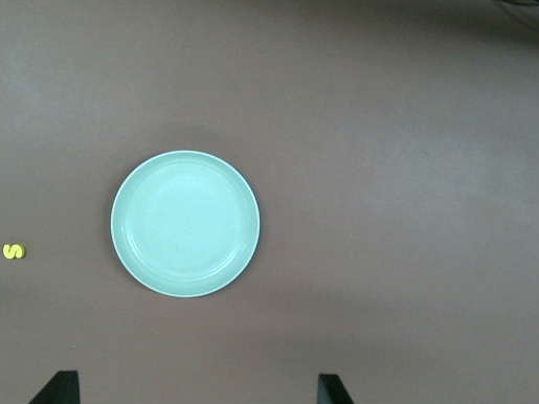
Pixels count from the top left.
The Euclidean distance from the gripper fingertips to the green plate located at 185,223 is 41.0 centimetres.
